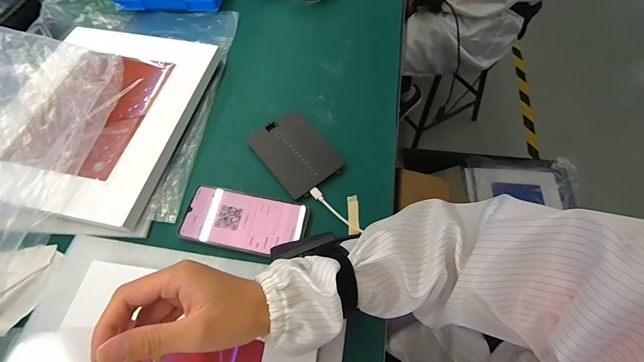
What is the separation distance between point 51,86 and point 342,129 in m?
0.371

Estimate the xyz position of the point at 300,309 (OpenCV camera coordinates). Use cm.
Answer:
(-1.7, 10.1, 23.4)

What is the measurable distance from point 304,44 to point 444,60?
559 millimetres

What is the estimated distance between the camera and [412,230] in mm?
294

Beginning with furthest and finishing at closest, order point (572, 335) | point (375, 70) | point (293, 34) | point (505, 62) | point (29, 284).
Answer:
point (505, 62) → point (293, 34) → point (375, 70) → point (29, 284) → point (572, 335)

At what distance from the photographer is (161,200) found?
0.377m

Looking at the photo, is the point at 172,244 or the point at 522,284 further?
the point at 172,244

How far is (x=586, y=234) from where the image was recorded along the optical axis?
19.6 centimetres

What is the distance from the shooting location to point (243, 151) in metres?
0.413

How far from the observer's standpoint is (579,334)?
20.8 centimetres

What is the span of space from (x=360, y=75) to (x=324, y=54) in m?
0.077

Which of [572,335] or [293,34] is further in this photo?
[293,34]

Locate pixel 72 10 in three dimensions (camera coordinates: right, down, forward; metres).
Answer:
(-0.423, -0.288, 0.507)

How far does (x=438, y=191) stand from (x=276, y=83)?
24.04 inches

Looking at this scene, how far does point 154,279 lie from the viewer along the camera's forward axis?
21.1cm

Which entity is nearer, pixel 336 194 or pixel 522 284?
pixel 522 284

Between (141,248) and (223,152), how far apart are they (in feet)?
0.501

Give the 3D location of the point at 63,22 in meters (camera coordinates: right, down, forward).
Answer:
(-0.424, -0.259, 0.490)

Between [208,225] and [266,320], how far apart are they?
17.1 cm

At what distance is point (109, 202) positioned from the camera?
0.347m

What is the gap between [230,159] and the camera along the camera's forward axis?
1.337 feet

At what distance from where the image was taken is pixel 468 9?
2.458ft

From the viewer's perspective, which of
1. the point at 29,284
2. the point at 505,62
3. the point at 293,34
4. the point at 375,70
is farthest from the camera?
the point at 505,62
